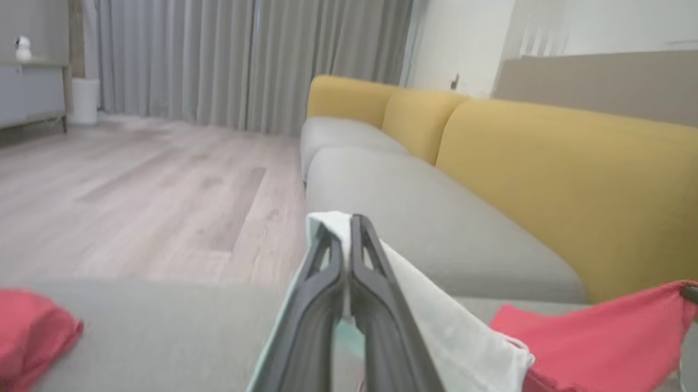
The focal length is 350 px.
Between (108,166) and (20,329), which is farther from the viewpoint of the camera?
(108,166)

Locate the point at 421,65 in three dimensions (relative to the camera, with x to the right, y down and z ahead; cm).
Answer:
(63.6, -113.9, 301.4)

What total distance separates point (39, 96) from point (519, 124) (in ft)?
8.923

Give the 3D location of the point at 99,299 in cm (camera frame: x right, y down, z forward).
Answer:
(-29.1, 12.2, 38.9)

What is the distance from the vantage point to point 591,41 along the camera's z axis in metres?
1.579

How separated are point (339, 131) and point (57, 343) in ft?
6.028

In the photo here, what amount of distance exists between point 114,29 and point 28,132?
145.5 cm

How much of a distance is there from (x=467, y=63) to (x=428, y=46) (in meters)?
0.828

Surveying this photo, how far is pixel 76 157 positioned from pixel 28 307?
2.172 m

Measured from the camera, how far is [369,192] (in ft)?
3.210

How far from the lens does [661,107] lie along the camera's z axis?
3.167ft

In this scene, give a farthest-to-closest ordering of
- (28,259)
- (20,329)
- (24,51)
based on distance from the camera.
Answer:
(24,51) → (28,259) → (20,329)

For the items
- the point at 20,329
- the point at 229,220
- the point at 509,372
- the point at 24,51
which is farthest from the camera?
the point at 24,51

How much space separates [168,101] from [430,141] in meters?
2.900

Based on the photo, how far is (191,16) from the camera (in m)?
3.243

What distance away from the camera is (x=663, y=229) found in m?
0.643

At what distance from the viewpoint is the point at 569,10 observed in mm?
1734

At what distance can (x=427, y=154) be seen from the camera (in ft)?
5.891

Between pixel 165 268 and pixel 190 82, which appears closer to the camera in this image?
pixel 165 268

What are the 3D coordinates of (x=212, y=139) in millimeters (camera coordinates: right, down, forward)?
(-1186, -494, 2967)

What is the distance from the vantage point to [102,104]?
3379mm

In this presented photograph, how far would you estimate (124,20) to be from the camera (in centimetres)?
317.9
